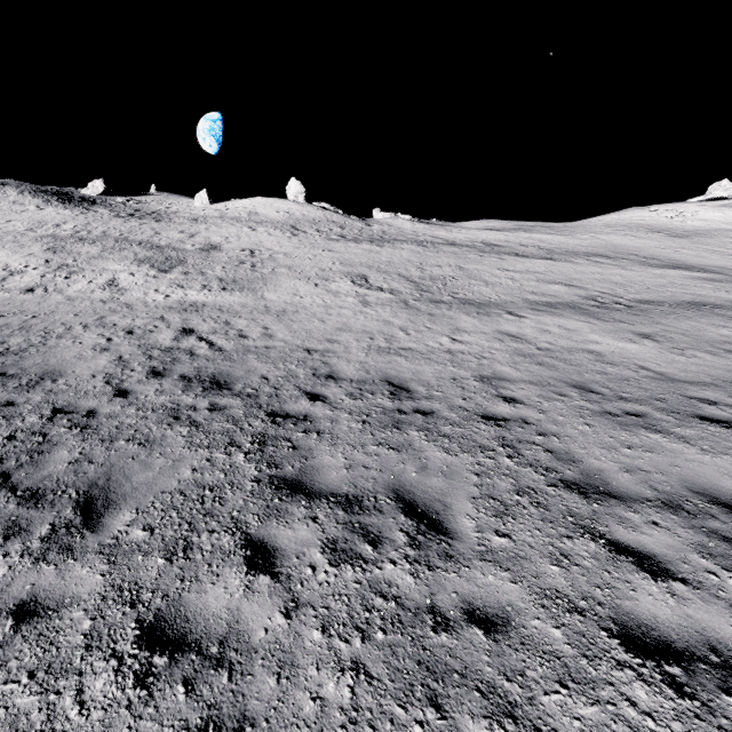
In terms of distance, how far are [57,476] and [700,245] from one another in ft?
168

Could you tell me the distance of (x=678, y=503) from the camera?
15.6 feet

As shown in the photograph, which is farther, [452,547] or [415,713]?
[452,547]

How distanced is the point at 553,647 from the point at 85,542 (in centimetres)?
481

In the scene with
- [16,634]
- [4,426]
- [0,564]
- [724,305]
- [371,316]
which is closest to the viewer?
[16,634]

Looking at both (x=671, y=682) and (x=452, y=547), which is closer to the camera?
(x=671, y=682)

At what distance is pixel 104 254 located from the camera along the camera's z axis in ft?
81.3

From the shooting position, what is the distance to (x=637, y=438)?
629cm

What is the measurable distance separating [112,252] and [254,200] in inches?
1124

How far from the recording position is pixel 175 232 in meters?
32.8

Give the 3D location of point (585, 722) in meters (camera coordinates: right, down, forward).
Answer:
(1.56, 2.54, 2.61)

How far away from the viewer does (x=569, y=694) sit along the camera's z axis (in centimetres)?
276

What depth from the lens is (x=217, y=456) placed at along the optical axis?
566 cm

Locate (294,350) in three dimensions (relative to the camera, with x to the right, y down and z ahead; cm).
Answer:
(-211, -46, 1082)

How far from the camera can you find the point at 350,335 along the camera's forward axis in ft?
40.0

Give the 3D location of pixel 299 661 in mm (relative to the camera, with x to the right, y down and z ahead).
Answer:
(-542, 2393, 2963)

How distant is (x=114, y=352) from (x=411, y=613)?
10640 mm

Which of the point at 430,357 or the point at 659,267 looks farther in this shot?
the point at 659,267

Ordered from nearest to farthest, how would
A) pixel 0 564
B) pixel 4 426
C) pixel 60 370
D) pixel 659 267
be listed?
1. pixel 0 564
2. pixel 4 426
3. pixel 60 370
4. pixel 659 267

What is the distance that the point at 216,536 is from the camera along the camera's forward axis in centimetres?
416

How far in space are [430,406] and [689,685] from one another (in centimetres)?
502

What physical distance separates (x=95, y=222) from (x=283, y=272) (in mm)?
28073

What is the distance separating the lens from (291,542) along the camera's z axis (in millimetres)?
4105
